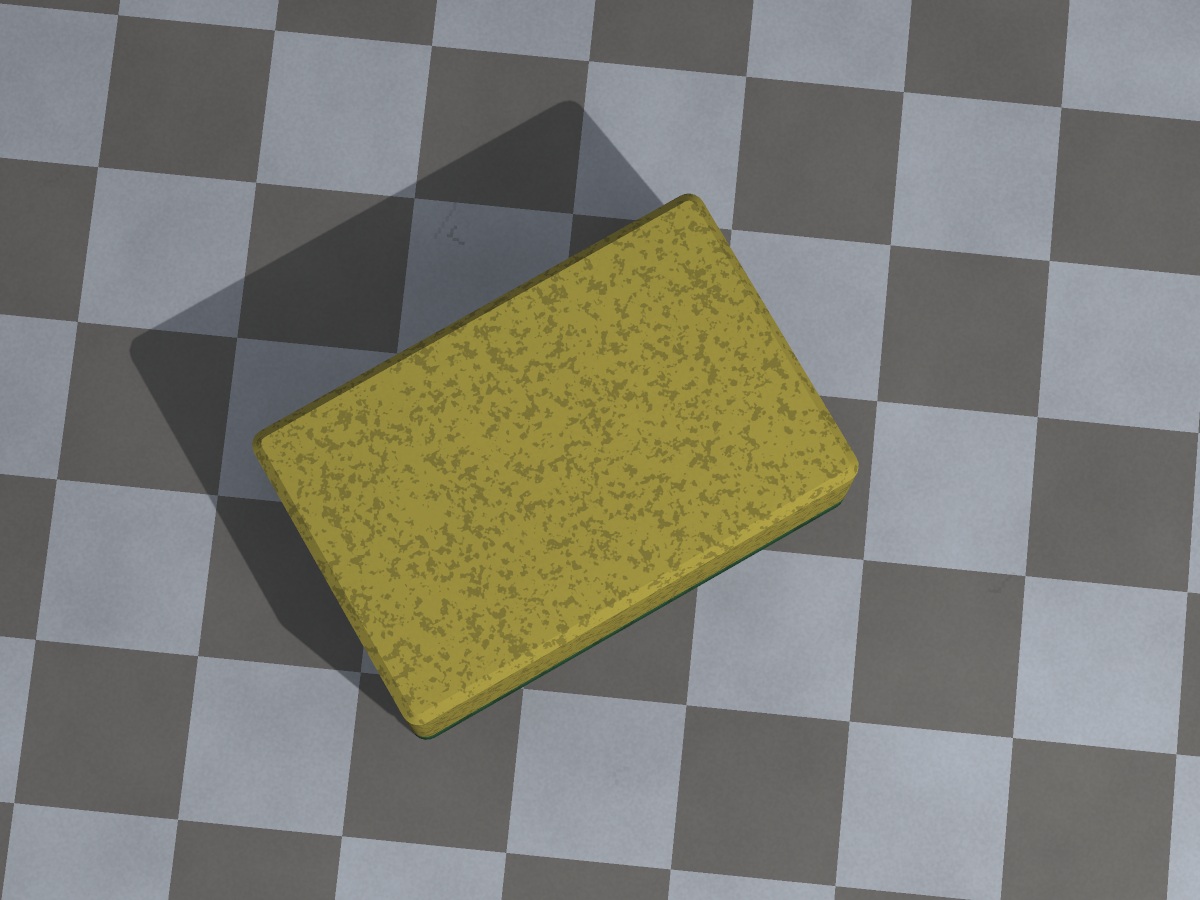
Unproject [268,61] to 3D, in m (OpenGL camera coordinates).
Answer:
(-0.072, 0.084, -0.679)

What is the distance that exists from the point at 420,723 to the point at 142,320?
0.375ft

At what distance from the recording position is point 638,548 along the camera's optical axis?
0.622m

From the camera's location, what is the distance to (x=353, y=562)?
62.1 cm

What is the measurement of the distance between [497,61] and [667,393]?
3.78 inches

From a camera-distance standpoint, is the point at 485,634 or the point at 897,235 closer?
the point at 485,634

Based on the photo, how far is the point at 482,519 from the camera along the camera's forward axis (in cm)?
62.3

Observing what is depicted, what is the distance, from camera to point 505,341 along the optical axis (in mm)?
629

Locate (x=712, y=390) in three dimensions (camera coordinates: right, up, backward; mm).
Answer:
(23, 12, -628)

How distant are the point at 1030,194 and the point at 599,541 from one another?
0.423 ft

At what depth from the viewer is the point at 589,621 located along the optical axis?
620mm

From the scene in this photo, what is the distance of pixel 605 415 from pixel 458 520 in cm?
3.6

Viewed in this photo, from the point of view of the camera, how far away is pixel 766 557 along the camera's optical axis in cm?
66.0

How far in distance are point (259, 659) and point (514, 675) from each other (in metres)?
0.063

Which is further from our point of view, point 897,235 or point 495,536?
point 897,235

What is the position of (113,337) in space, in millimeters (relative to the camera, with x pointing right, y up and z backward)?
(-104, 24, -668)

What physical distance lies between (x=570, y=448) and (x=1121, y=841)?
0.467 feet

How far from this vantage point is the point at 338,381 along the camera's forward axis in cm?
66.6

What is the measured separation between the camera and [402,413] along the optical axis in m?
0.627

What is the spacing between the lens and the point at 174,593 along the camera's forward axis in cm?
65.8
